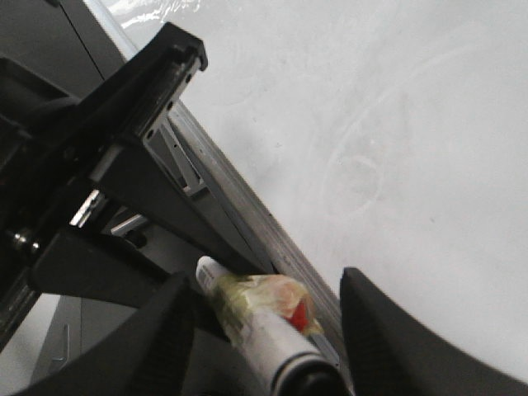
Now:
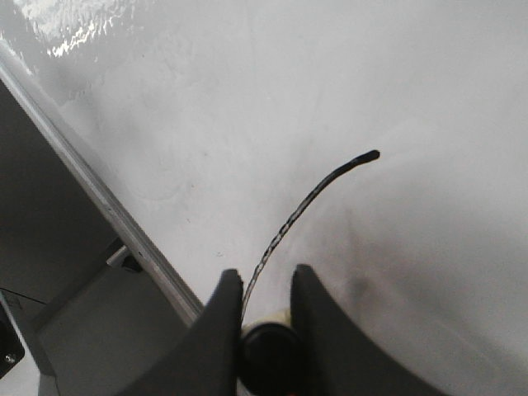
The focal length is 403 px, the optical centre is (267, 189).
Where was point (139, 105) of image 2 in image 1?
[228, 25]
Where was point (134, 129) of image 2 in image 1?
[219, 46]
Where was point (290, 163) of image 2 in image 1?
[361, 63]
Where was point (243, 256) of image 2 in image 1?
[301, 143]
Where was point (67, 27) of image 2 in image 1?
out of view
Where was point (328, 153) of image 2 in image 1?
[397, 52]
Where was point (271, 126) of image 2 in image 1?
[350, 34]
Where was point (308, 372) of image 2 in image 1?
on the gripper
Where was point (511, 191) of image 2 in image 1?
out of view
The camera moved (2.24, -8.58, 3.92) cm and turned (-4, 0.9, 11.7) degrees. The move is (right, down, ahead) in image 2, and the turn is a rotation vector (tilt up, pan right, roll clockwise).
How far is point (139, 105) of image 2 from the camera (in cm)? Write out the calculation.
Same point in image 1: (228, 25)
Lens distortion: small
With the camera's turn undone = (228, 25) rotated by (4, -0.9, -11.7) degrees = (184, 3)
Shift in y = 3 − 105 = -102 px
Pixels from centre = 3 − 189 = -186 px
Depth = (focal length × move down − pixels from centre × move ahead) / shift = (403 × (-8.58) − (-186) × 3.92) / (-102) = (-3457.74 − (-729.12)) / (-102) = -2728.62 / (-102) = 26.8 cm
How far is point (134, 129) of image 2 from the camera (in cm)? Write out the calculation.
Same point in image 1: (219, 46)
Lens distortion: small
With the camera's turn undone = (219, 46) rotated by (4, -0.9, -11.7) degrees = (179, 27)
Shift in y = 27 − 129 = -102 px
Pixels from centre = 27 − 189 = -162 px
Depth = (focal length × move down − pixels from centre × move ahead) / shift = (403 × (-8.58) − (-162) × 3.92) / (-102) = (-3457.74 − (-635.04)) / (-102) = -2822.7 / (-102) = 27.7 cm
